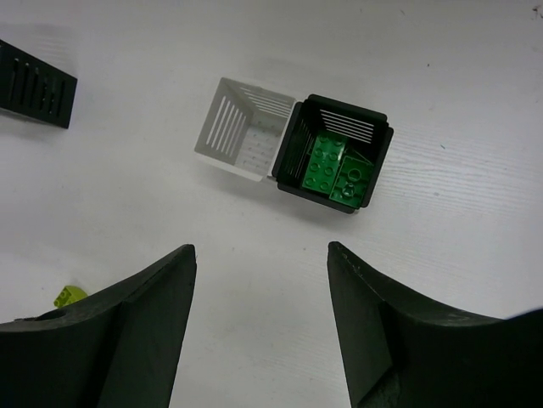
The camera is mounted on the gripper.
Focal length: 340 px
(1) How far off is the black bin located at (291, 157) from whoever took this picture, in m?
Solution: Estimated at 0.312 m.
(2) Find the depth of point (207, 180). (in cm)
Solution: It's about 42.0 cm away.
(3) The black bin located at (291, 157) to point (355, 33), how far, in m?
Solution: Roughly 0.187 m.
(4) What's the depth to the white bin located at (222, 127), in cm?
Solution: 34.5 cm, roughly.
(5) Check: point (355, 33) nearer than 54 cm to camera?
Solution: Yes.
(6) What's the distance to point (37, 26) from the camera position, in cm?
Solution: 50.0 cm or so.
